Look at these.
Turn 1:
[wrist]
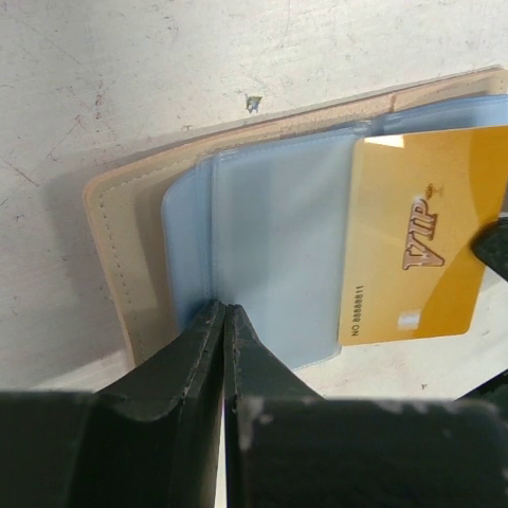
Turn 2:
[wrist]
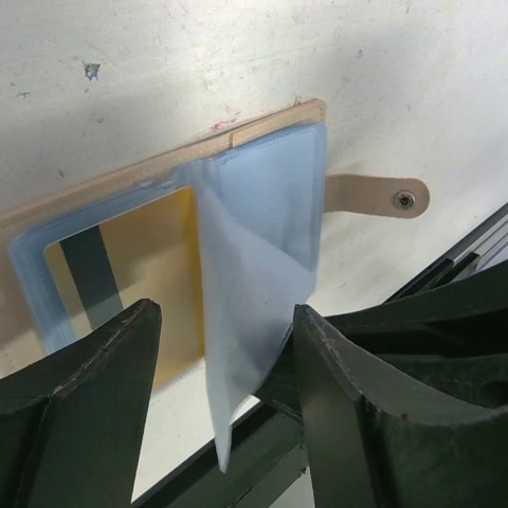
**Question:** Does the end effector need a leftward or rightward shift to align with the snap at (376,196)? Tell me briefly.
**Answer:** Confirmed: right.

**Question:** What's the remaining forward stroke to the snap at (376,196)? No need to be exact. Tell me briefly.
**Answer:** Something like 9 cm.

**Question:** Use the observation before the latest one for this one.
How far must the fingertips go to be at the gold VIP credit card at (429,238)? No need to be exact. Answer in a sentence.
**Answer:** The gap is 8 cm.

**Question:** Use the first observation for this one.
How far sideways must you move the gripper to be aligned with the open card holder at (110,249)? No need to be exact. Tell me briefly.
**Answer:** Looks like 3 cm to the left.

